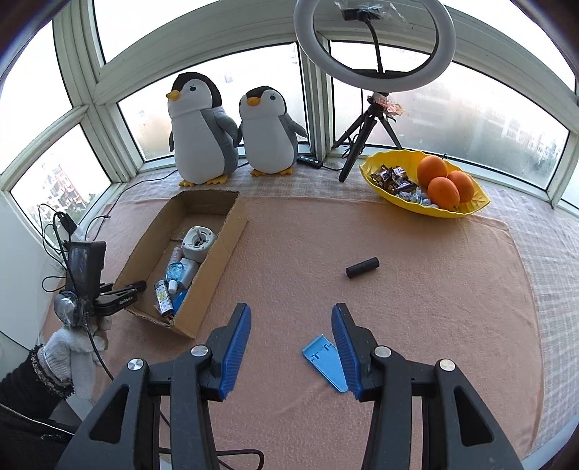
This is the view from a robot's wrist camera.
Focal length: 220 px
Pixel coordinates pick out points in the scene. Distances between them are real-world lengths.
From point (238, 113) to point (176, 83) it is 19 centimetres.
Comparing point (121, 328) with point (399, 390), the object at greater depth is point (121, 328).
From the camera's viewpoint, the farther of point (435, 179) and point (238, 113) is point (238, 113).
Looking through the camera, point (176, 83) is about 36 centimetres away.
